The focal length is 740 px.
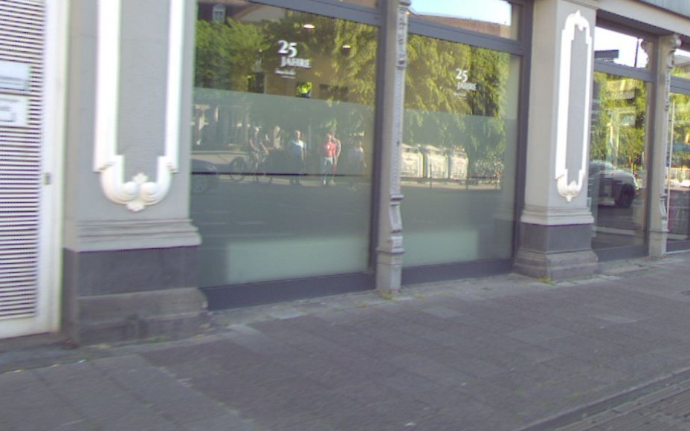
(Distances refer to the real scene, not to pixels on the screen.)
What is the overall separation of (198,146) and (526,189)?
12.8 ft

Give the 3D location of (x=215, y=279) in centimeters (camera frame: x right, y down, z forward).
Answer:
(-101, 48, 604)

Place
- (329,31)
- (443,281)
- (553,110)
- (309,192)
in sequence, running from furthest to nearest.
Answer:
(329,31), (553,110), (443,281), (309,192)

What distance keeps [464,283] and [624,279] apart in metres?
2.02

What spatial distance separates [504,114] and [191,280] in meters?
4.31

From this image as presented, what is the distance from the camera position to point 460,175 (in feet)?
24.6

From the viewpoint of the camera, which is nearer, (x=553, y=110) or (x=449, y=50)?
(x=553, y=110)

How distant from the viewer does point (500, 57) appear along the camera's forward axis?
26.8ft

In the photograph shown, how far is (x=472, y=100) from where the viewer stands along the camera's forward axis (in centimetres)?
800

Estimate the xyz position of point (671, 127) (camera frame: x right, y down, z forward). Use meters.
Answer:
(4.55, -1.17, 9.86)

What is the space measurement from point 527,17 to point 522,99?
87 centimetres

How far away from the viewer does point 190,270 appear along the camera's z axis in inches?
232

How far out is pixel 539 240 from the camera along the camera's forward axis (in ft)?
26.1

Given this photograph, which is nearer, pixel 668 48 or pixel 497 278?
pixel 497 278

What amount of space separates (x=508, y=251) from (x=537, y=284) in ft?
3.07

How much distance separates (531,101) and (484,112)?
531 millimetres

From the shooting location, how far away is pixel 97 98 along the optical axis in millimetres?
36916

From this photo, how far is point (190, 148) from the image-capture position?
5.68m

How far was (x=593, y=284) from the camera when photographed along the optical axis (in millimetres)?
7484

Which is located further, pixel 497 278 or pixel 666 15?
pixel 666 15

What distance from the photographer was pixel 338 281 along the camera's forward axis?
6569mm

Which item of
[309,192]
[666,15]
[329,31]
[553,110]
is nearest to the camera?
[309,192]

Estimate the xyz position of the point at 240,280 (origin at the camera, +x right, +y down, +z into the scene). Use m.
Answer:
(-0.82, 0.49, 6.04)
